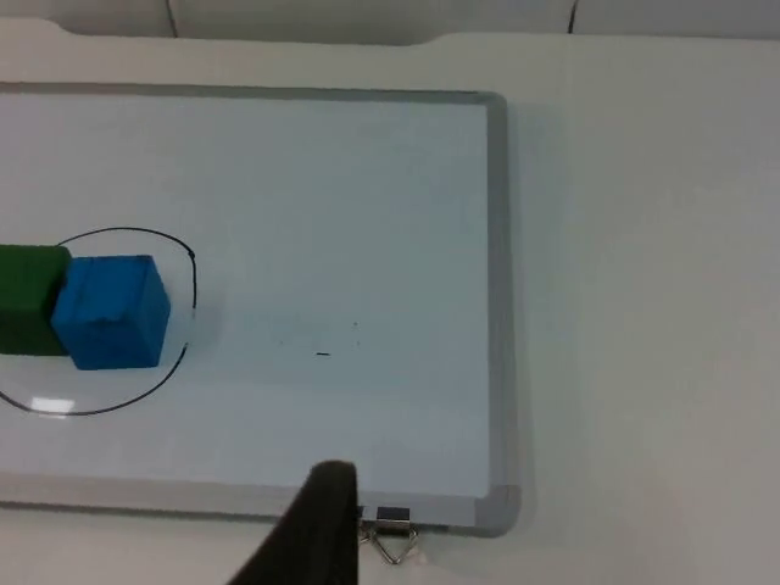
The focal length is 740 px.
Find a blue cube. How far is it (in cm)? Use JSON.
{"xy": [112, 311], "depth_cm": 42.1}
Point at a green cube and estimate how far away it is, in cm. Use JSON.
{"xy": [31, 268], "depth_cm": 44.7}
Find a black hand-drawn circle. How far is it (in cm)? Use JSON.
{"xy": [74, 413], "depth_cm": 43.8}
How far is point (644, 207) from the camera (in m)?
0.537
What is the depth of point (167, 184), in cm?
56.5
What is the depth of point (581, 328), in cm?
47.0
